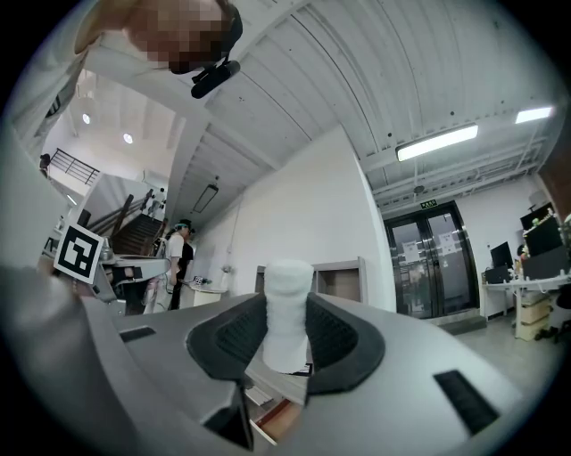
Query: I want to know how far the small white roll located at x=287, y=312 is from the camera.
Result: 9.9 centimeters
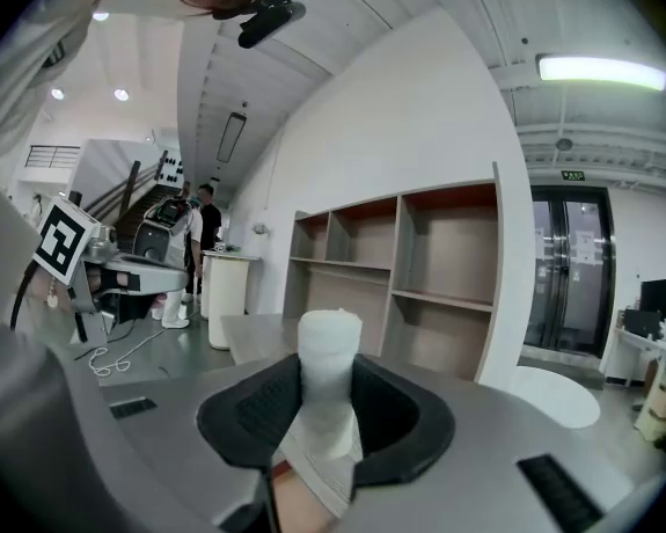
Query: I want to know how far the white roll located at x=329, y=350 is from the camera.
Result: 9.6 centimeters
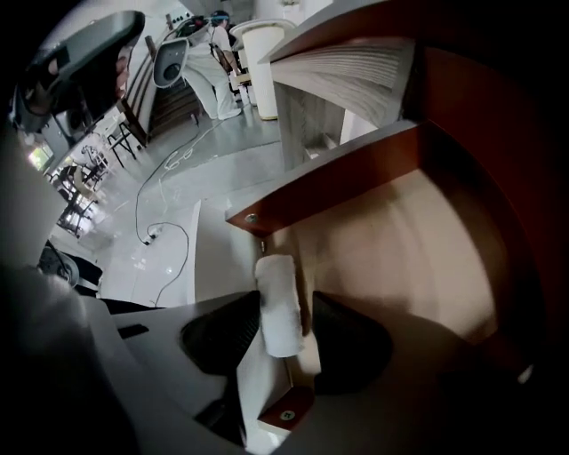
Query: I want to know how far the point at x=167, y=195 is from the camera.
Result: 76.3 centimeters
